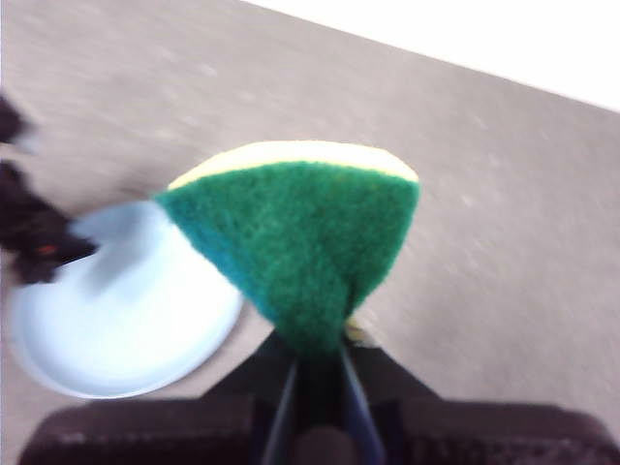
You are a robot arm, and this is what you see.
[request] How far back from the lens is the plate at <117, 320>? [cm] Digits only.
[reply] 40.9
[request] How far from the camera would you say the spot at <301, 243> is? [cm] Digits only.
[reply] 9.5
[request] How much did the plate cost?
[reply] I can't tell the plate's price from a photo.
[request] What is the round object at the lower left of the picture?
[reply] It is a pale, light blue-white plate.
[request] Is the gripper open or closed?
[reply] Closed, pinching something
